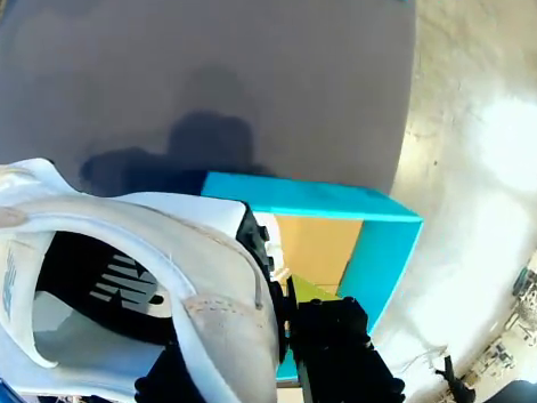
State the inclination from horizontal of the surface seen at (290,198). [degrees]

88°

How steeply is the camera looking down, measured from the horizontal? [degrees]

67°

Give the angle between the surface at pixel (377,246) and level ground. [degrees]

87°

